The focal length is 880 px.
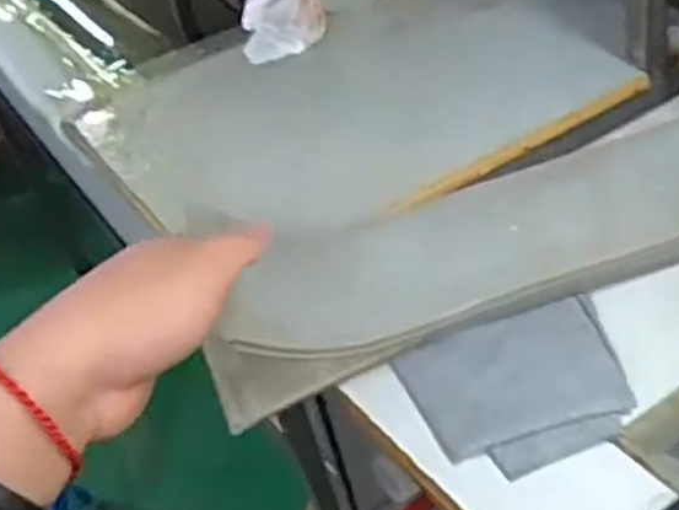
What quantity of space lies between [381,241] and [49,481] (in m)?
0.240

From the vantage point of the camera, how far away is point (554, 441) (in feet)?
1.374

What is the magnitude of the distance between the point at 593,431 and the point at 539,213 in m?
0.162

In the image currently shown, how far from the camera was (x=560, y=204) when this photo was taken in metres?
0.540

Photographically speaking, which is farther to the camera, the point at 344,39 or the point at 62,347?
the point at 344,39

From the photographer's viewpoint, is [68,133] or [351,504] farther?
[68,133]

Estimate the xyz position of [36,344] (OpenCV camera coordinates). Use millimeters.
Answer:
(-115, 35, 357)

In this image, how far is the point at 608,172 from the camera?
21.93 inches

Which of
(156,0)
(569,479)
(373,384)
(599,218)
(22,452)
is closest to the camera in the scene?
(22,452)

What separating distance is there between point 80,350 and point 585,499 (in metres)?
0.228

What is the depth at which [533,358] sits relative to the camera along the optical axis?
46.1 centimetres

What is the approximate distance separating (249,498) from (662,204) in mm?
1055

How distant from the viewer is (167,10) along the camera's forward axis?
2.098m

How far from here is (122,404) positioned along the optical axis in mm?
382

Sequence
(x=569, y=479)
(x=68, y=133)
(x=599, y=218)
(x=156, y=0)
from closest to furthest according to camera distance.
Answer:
(x=569, y=479) → (x=599, y=218) → (x=68, y=133) → (x=156, y=0)

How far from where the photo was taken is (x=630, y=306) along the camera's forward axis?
1.621 feet

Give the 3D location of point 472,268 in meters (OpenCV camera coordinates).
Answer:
(0.078, 0.008, 0.514)

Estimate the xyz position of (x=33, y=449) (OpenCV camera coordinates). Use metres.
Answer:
(-0.115, 0.075, 0.351)

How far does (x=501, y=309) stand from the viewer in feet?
1.624

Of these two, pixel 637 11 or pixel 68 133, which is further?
pixel 68 133

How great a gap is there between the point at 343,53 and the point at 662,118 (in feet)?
1.136

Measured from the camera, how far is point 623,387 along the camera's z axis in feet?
1.424

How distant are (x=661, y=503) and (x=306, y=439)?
285mm
